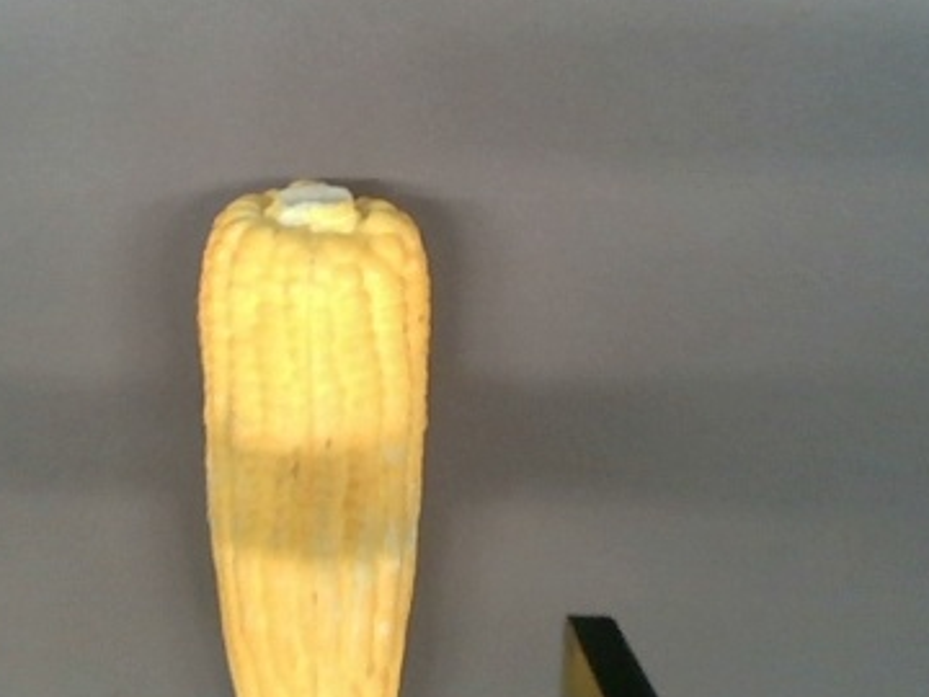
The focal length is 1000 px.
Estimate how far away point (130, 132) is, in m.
0.236
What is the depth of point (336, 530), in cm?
21.5
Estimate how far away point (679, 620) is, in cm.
26.7
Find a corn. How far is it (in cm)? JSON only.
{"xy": [313, 269], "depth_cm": 19.9}
